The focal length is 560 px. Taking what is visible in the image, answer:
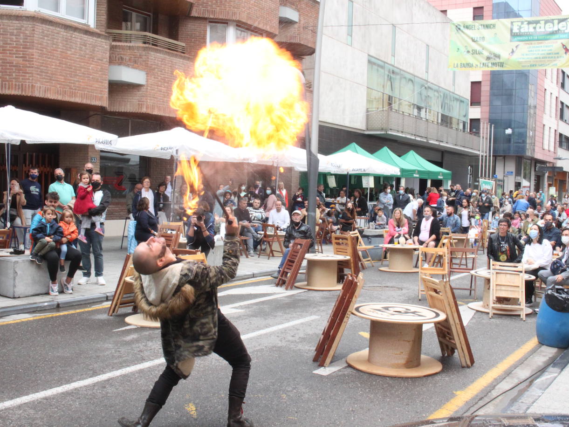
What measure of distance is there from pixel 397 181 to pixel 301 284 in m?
22.6

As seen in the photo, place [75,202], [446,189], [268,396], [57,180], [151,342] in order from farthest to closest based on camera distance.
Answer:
1. [446,189]
2. [57,180]
3. [75,202]
4. [151,342]
5. [268,396]

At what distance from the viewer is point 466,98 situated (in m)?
39.5

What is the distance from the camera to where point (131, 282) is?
744cm

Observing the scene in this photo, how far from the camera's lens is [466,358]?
5.79 meters

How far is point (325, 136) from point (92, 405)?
21.0m

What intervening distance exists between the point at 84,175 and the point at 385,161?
15.7 metres

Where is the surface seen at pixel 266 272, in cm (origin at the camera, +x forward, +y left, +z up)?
(1181, 38, -124)

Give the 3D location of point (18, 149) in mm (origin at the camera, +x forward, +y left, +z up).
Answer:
(14925, 7004, 1678)

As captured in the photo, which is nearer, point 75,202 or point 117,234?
point 75,202

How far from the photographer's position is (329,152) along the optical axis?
24965 mm

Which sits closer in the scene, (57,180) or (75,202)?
(75,202)

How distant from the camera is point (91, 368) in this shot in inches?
216

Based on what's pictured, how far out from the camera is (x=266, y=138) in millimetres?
13028

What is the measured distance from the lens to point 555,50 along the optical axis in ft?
43.4

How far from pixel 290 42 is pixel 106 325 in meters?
16.5

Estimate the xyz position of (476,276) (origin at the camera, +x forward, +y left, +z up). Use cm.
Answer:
(913, -312, -103)

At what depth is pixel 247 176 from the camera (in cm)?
2133

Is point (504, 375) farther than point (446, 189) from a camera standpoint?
No

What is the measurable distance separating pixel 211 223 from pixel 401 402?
637 centimetres

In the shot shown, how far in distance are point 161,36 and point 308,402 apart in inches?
572

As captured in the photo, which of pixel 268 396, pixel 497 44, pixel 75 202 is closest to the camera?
pixel 268 396

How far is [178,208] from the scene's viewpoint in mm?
16110
